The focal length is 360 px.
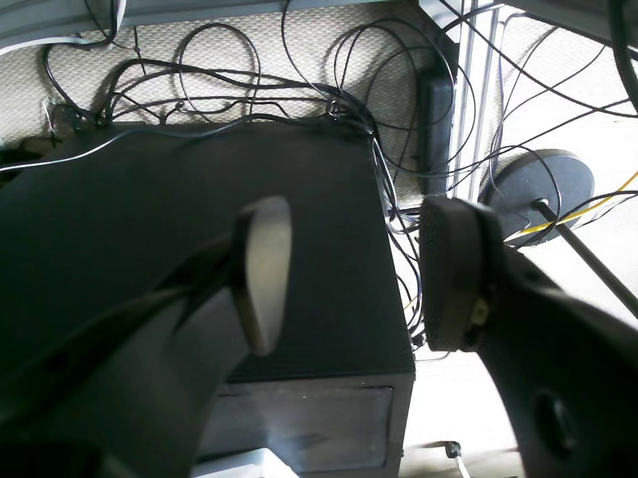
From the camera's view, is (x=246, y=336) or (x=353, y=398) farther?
(x=353, y=398)

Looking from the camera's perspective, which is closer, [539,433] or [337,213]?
[539,433]

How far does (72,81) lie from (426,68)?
0.56 m

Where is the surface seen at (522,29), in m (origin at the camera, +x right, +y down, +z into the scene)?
(0.320, -0.331, 0.534)

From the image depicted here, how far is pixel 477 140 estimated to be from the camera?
23.22 inches

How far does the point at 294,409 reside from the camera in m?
0.27

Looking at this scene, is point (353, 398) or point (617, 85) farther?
point (617, 85)

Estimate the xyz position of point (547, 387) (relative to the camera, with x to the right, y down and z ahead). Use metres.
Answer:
(0.045, 0.030, 0.066)

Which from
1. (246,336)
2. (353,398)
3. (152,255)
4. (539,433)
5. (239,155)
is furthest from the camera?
(239,155)

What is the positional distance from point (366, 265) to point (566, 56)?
543 mm

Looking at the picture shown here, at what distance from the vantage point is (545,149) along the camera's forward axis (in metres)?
0.64

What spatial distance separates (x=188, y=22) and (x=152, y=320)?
0.61 metres

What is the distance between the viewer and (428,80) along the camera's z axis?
1.723 ft

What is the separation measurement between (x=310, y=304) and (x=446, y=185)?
0.44 m

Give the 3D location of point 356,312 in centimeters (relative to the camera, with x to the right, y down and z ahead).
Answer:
(2.9, 5.6, 27.1)

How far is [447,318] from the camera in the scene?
8.9 cm

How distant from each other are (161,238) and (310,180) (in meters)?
0.17

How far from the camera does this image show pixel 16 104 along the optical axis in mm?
649

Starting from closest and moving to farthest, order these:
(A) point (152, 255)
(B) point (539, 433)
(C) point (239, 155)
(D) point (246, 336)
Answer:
(B) point (539, 433), (D) point (246, 336), (A) point (152, 255), (C) point (239, 155)

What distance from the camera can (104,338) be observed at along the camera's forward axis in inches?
2.63

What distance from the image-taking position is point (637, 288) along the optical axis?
0.83m

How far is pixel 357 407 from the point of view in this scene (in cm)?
26.1

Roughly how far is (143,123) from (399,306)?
565 millimetres
